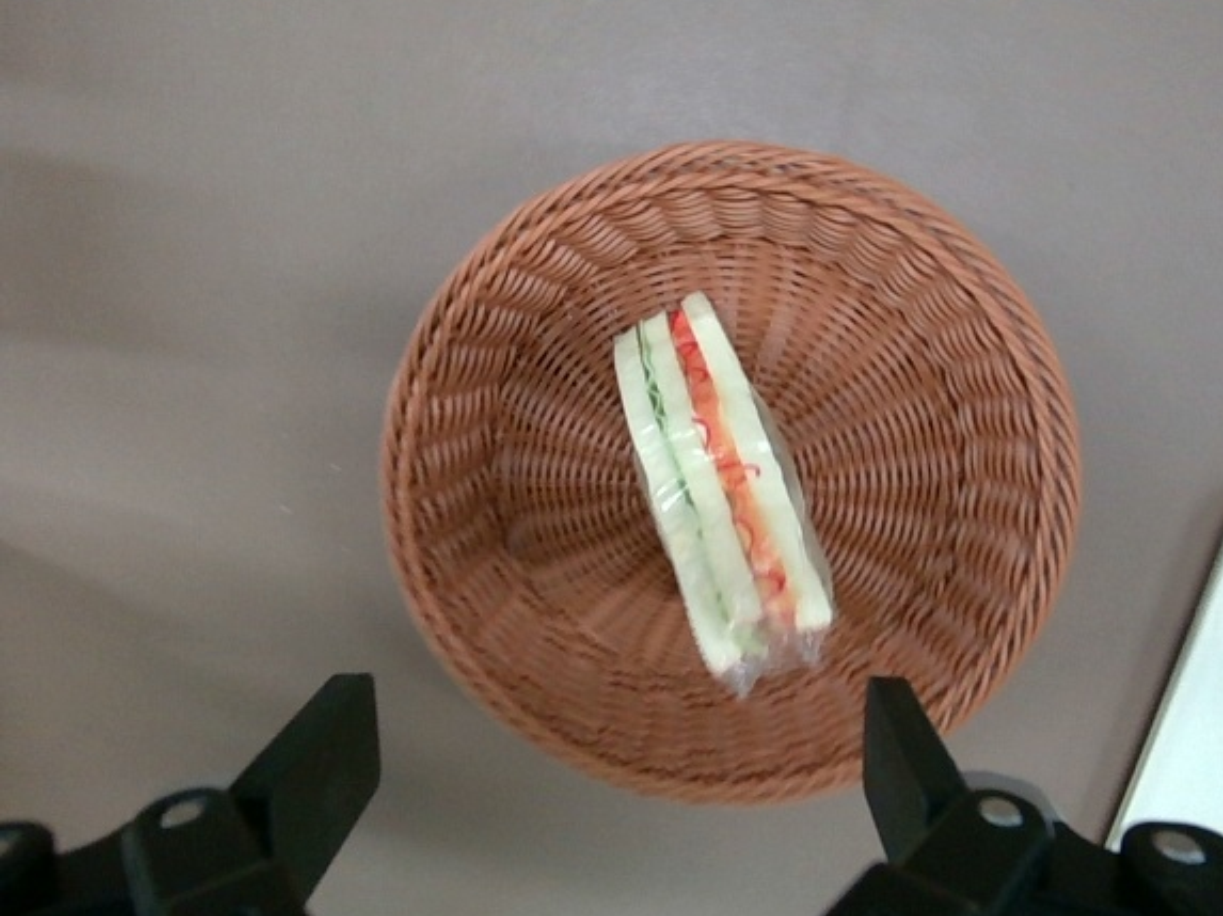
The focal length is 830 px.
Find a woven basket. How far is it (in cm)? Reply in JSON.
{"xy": [899, 359], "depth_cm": 37.2}
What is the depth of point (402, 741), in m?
0.446
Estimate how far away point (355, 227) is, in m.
0.381
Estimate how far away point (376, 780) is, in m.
0.152
